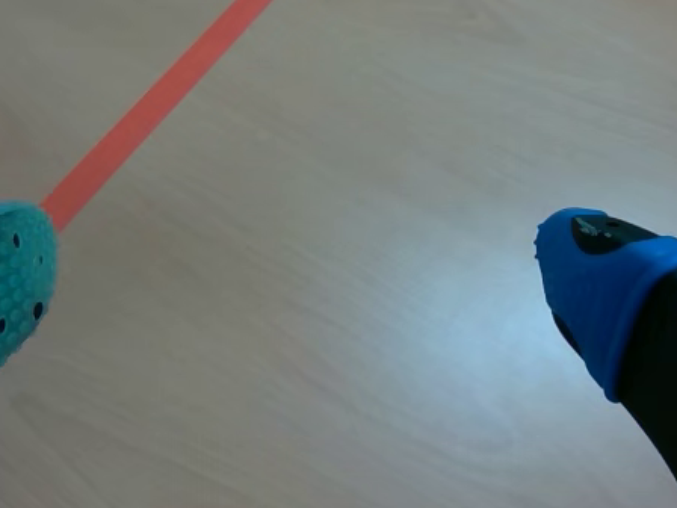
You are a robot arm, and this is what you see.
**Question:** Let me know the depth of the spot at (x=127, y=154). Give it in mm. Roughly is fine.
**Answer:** About 326 mm from the camera.

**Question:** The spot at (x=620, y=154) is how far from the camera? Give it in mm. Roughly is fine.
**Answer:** 337 mm.

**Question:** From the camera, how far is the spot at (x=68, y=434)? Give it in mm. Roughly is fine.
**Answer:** Approximately 269 mm.

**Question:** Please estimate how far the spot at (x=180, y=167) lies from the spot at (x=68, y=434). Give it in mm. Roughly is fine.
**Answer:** roughly 143 mm

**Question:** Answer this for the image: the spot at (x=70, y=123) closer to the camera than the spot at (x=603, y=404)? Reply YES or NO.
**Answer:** NO

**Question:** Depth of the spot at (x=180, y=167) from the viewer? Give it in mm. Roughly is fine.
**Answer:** Roughly 324 mm.

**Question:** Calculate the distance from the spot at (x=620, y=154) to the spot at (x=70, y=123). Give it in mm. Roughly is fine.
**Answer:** About 317 mm.

